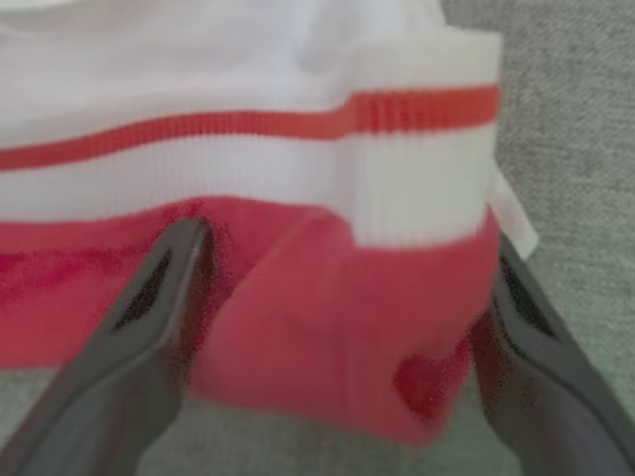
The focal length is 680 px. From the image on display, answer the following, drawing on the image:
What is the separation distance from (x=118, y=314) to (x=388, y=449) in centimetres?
4.4

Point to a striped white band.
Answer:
(428, 126)

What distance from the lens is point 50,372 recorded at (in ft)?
0.34

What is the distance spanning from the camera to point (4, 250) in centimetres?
10.5

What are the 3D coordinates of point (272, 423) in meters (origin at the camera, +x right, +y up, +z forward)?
(-0.006, -0.027, 0.104)

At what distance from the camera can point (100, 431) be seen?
0.07 metres

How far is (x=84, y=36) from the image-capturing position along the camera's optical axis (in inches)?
4.16

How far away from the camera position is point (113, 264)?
10.5cm

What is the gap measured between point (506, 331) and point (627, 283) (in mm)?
31

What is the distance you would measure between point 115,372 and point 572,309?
2.58 inches

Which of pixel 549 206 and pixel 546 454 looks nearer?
pixel 546 454

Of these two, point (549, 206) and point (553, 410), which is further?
point (549, 206)

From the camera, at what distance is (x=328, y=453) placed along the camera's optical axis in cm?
10.3

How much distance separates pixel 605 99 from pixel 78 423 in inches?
3.50

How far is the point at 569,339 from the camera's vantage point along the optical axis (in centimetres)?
8.3

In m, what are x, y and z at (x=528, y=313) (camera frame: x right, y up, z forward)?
(0.027, -0.010, 0.087)

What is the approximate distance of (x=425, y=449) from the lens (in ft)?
0.33
